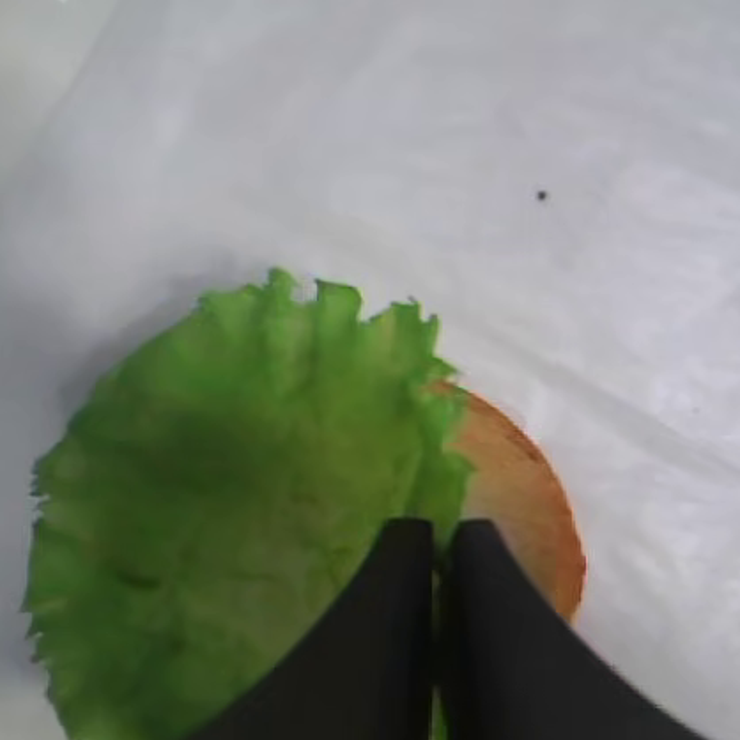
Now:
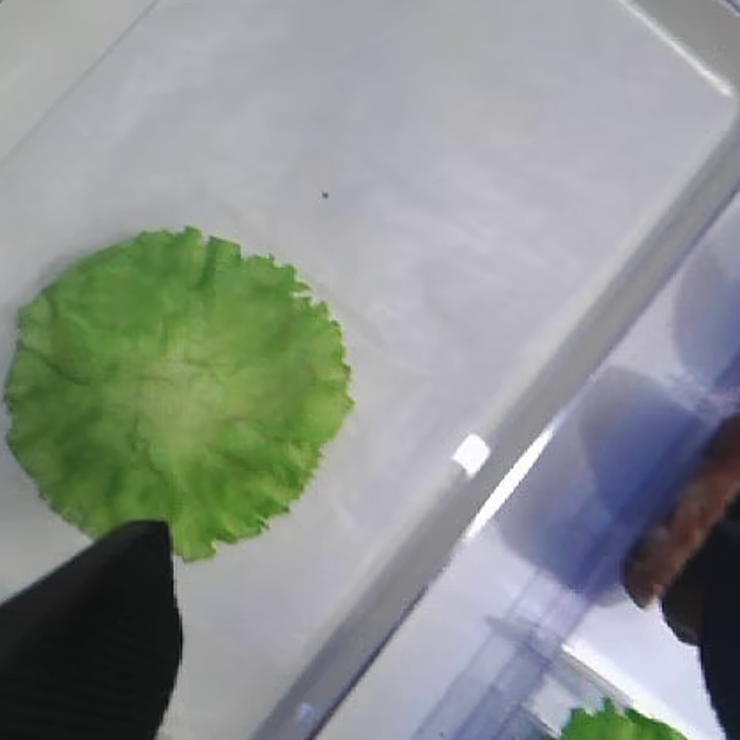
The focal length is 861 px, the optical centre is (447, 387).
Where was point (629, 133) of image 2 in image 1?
out of view
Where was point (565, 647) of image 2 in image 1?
out of view
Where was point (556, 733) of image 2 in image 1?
out of view
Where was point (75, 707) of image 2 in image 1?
on the gripper
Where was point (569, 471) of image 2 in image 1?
out of view
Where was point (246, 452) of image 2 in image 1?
hidden
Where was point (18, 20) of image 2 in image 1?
out of view
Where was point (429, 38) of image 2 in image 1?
out of view
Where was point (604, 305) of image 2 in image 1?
out of view
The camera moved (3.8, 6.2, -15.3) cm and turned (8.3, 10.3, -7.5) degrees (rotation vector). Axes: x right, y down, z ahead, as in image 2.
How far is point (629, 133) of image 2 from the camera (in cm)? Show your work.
In image 1: out of view, so can't triangulate
Estimated depth: about 35.8 cm
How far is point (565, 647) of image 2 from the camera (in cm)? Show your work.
In image 1: out of view, so can't triangulate
Estimated depth: about 33.9 cm
